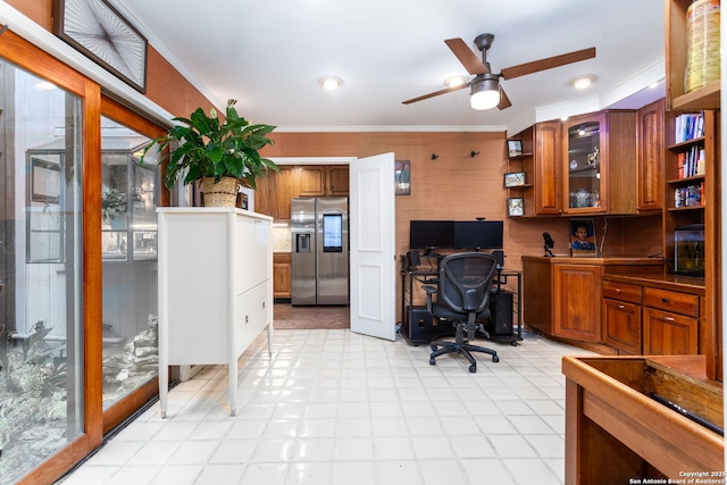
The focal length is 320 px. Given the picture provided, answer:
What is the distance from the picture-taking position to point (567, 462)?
76 cm

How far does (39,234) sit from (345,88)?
7.75ft

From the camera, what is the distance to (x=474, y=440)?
1734 mm

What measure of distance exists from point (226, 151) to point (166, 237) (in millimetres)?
657

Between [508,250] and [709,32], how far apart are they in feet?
11.4

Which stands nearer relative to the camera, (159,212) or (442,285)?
(159,212)

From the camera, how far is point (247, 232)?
226cm

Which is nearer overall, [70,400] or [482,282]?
[70,400]

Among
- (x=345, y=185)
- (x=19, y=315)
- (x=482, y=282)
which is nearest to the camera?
(x=19, y=315)

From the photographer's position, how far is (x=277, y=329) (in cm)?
388

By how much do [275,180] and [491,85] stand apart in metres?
3.98

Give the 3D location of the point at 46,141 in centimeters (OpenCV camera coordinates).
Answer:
(-152, -48, 151)

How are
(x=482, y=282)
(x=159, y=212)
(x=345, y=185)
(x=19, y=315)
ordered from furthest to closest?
1. (x=345, y=185)
2. (x=482, y=282)
3. (x=159, y=212)
4. (x=19, y=315)

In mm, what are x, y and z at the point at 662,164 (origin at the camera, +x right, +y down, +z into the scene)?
(2654, -695, 2795)

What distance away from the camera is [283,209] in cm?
543

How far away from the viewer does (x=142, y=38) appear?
1.99m

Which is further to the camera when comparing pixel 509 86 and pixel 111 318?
pixel 509 86

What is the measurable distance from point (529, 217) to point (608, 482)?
3.42m

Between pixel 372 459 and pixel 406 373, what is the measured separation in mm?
1069

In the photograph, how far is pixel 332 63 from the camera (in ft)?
8.01

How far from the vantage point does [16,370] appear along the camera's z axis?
139 centimetres

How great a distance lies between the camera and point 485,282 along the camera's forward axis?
272cm

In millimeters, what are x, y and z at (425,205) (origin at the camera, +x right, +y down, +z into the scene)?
(763, -462, 3887)
